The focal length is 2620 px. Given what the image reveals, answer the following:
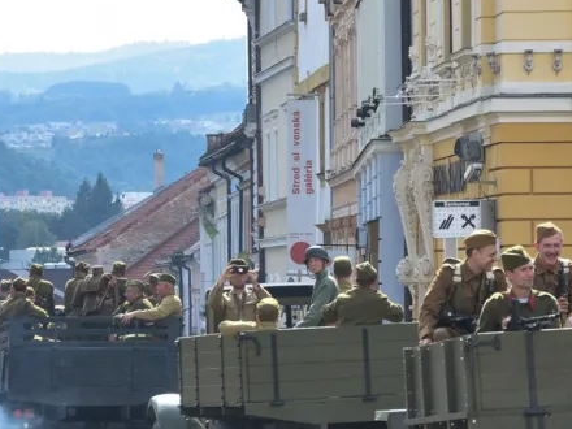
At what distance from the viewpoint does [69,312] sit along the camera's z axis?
30215 millimetres

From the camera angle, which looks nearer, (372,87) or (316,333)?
(316,333)

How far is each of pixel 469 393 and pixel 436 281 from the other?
5.00 ft

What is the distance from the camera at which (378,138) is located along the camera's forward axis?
135 feet

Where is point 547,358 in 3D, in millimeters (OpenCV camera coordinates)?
(1479, 811, 14773)

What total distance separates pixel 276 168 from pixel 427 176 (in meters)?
30.5

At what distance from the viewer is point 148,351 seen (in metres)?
28.8

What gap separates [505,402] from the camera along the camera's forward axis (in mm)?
14771

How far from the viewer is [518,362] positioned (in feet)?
48.5

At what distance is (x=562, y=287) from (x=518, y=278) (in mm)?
769

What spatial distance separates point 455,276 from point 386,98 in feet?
79.9

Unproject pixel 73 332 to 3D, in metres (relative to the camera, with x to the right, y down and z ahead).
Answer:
(-2.34, 1.29, 28.96)

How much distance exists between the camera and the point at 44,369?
28.8 meters

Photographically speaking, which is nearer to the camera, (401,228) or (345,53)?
(401,228)

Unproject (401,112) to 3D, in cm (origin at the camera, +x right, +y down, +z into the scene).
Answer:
(182, -161, 4142)

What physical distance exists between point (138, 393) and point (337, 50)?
25.5 metres

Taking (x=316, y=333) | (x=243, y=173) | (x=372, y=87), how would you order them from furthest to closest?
1. (x=243, y=173)
2. (x=372, y=87)
3. (x=316, y=333)

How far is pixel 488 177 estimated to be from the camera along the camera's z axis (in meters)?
31.2

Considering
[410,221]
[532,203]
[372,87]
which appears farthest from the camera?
[372,87]

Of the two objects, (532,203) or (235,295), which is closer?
(235,295)

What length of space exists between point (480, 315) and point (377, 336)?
171 inches

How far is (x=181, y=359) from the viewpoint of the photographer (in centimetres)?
2262

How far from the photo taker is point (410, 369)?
16580 millimetres
